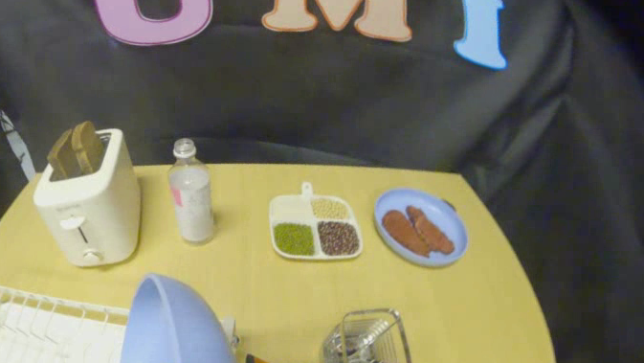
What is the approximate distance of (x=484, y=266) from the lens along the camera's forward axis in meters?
0.584

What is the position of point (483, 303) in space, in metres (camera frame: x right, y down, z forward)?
(0.328, 0.232, 0.500)

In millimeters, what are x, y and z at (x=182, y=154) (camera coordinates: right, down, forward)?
(-188, -48, 402)

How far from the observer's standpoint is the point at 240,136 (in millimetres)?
823

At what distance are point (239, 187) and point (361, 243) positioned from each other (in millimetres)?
279

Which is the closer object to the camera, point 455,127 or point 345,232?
point 345,232

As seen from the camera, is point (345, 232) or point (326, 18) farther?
point (326, 18)

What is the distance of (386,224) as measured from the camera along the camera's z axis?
0.586 m

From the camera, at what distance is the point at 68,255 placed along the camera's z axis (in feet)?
1.154

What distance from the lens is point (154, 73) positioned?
65.9cm

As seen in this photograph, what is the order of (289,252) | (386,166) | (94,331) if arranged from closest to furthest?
(94,331)
(289,252)
(386,166)

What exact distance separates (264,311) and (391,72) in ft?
2.239

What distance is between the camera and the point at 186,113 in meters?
0.749

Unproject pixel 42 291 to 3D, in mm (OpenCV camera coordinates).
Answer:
(-427, 182, 313)

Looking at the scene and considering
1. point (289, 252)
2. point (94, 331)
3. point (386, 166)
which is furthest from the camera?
point (386, 166)

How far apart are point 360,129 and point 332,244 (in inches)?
17.19

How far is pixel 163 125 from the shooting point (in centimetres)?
75.8

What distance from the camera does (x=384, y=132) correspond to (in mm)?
846

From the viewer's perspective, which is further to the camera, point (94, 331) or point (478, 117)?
point (478, 117)

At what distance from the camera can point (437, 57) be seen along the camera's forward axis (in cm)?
71.4

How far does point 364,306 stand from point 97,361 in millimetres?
390

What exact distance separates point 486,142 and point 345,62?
47.0 centimetres

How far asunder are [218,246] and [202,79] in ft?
1.592
